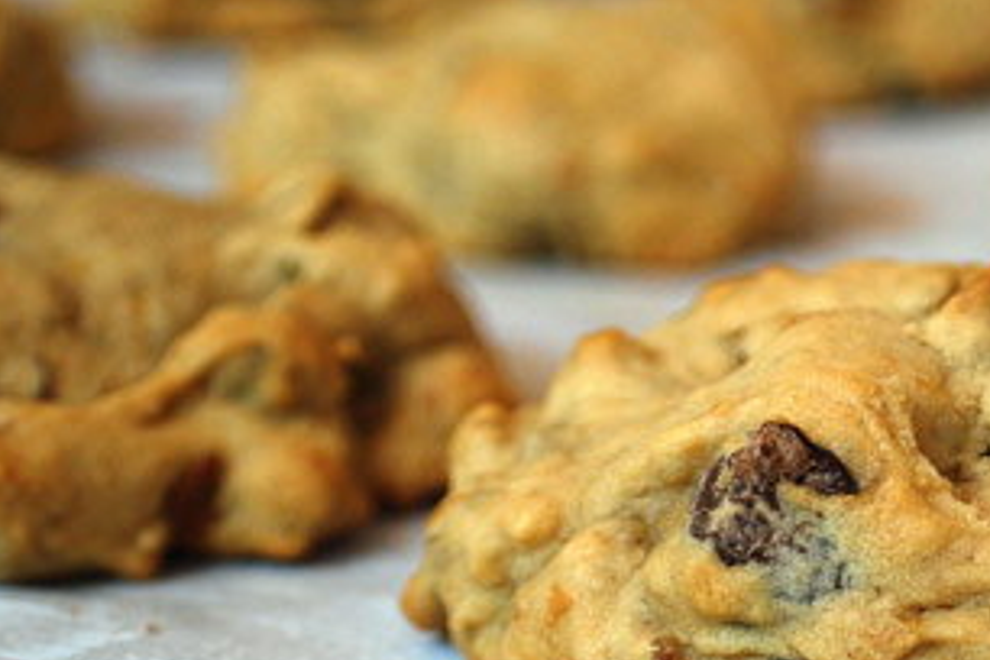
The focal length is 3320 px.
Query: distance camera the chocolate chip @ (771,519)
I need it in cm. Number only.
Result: 22.2
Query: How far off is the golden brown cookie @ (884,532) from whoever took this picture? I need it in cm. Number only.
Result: 22.0
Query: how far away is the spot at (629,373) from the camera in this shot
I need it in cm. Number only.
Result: 24.7
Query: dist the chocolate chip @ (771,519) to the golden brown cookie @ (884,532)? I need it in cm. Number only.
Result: 0.8
